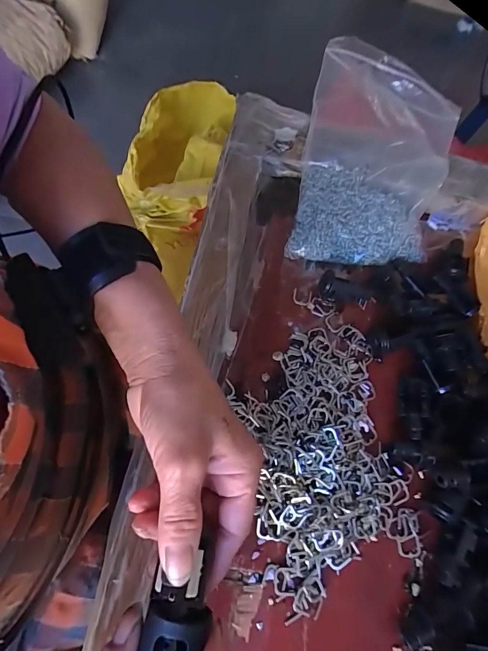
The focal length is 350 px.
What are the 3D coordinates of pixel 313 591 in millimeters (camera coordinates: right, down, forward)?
(53, 203, 266)

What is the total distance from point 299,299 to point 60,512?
28.0cm

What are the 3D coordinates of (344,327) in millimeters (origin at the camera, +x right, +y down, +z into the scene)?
(101, 2, 346)

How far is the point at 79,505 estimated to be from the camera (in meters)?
0.30

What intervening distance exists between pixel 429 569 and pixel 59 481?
30.7 cm

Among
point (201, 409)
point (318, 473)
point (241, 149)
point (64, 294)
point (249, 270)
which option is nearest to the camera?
point (201, 409)

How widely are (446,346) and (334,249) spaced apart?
0.462 feet

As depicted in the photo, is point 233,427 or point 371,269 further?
point 371,269

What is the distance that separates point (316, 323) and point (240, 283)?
0.281 ft

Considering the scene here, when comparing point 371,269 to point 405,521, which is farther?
point 371,269

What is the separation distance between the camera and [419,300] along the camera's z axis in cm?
33.9

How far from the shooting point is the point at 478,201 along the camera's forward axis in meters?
0.38

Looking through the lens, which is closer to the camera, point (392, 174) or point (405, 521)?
point (405, 521)

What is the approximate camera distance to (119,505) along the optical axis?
27.2 cm

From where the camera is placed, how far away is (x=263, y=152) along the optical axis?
15.47 inches

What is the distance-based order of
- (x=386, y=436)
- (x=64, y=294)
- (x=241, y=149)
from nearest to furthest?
(x=64, y=294) < (x=386, y=436) < (x=241, y=149)

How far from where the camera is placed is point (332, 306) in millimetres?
353

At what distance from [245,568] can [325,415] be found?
0.14 meters

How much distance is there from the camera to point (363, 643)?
0.26 m

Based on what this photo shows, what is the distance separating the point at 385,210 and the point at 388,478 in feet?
0.87

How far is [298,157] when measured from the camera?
1.270 ft

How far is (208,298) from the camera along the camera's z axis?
0.32m

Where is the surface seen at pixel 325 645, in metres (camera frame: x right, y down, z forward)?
(0.061, 0.240, 0.260)
